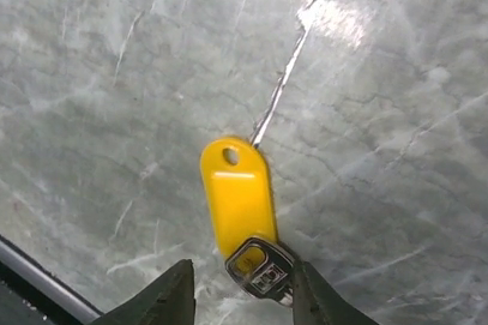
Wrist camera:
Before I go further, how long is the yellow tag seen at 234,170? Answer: around 3.3 centimetres
